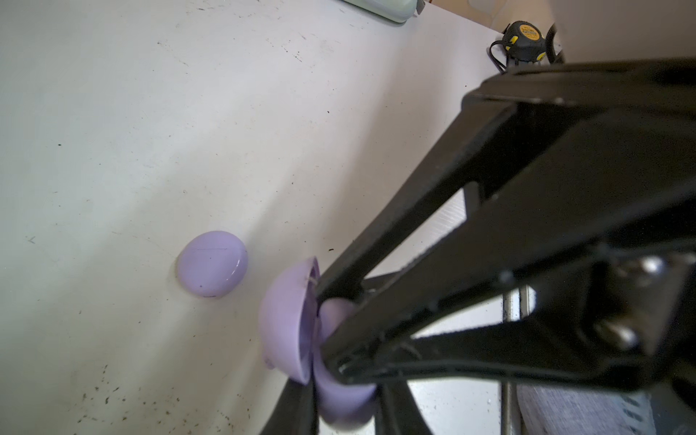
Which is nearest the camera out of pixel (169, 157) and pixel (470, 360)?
pixel (470, 360)
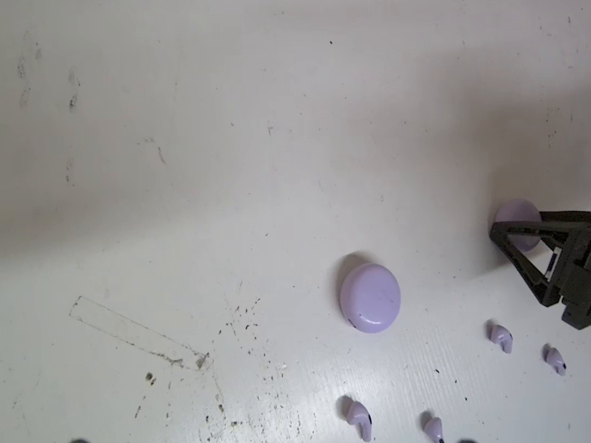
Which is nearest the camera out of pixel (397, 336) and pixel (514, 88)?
pixel (397, 336)
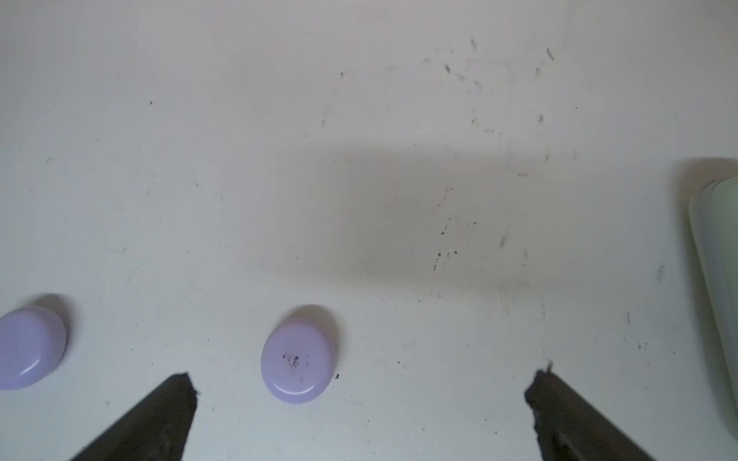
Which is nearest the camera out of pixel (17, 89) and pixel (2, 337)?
pixel (2, 337)
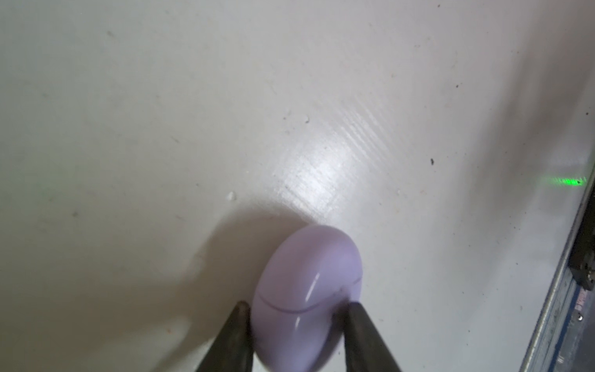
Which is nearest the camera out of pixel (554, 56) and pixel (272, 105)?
pixel (272, 105)
